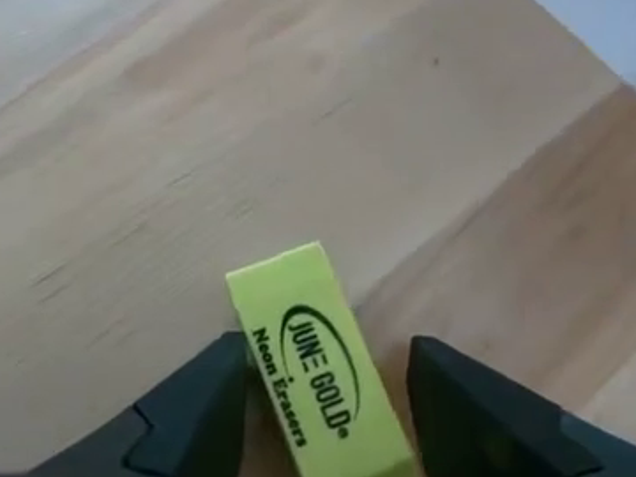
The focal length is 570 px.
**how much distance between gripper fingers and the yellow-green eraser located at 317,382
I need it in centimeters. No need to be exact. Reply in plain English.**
1cm from the fingertips.

